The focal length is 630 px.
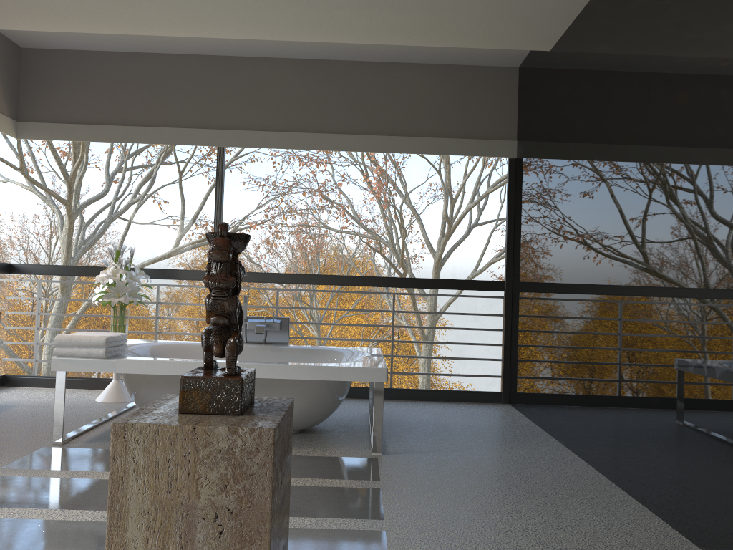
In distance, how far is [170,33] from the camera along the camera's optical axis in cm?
465

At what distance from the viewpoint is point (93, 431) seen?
4.02 metres

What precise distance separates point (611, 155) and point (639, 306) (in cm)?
90

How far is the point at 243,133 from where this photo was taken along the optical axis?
5.62 metres

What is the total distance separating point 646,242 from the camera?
9.86ft

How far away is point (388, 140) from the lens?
5.63m

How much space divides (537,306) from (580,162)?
127 centimetres

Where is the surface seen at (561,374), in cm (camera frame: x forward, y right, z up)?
(419, 129, -70)

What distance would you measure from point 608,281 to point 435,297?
49.8ft

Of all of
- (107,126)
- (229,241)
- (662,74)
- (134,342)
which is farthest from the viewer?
(107,126)

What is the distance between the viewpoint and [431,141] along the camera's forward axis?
5.64 meters

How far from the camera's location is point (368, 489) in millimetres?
3039

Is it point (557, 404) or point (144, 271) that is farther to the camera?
point (144, 271)

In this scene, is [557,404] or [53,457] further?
[557,404]

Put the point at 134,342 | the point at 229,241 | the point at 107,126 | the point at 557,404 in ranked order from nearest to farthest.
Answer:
the point at 229,241 < the point at 557,404 < the point at 134,342 < the point at 107,126

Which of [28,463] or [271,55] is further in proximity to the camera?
[271,55]

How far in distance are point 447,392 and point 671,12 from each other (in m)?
3.61

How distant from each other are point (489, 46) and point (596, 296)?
2.13m

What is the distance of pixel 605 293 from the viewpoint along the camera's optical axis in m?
3.49

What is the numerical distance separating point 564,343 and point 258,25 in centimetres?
302

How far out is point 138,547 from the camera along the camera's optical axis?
1115 millimetres

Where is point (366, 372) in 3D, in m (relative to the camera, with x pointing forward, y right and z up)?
(3.69, 0.00, -0.61)

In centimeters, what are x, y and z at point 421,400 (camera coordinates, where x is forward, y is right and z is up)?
(560, 49, -116)
